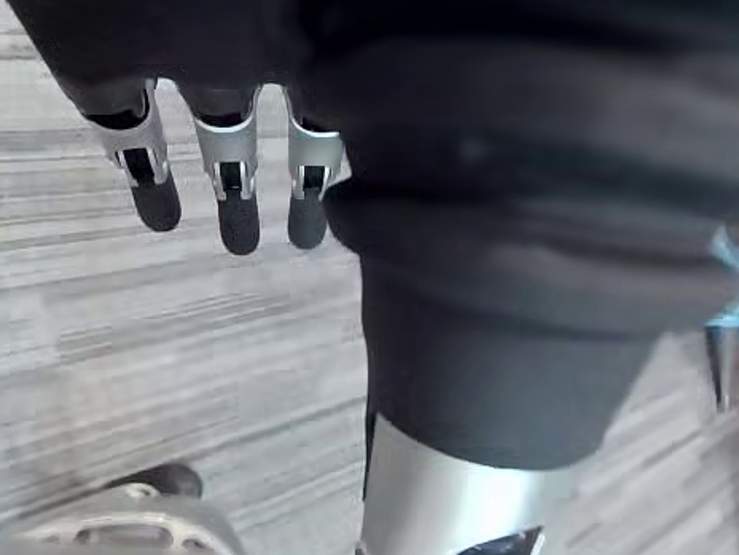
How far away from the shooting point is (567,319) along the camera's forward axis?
62 mm

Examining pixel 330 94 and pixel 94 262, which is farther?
pixel 94 262

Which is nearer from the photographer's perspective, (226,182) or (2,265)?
(226,182)

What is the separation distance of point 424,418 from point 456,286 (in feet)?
0.086

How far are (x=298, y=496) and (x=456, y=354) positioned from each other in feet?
1.881

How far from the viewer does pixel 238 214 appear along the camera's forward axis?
0.165m

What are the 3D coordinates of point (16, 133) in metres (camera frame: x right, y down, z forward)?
(-0.411, -0.168, 0.539)

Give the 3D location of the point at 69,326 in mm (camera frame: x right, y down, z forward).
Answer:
(-333, 54, 504)

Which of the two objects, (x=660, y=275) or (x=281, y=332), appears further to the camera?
(x=281, y=332)

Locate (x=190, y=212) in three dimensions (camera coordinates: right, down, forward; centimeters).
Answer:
(-23.4, -8.3, 61.3)

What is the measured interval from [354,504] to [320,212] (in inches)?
22.12

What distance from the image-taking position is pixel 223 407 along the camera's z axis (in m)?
0.557

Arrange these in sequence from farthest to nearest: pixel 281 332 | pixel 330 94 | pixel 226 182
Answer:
pixel 281 332 → pixel 226 182 → pixel 330 94

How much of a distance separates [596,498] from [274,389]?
608 mm

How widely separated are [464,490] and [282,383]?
55.0 cm

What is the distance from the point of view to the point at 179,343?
555 mm

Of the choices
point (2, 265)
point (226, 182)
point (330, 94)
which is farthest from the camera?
point (2, 265)

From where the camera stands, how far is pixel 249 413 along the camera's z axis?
571mm

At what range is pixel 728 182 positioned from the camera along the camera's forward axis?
54mm

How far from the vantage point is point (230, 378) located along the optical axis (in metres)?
0.572

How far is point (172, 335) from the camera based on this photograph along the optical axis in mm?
554

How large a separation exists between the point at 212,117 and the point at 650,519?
1.050 m

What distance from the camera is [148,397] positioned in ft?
1.709
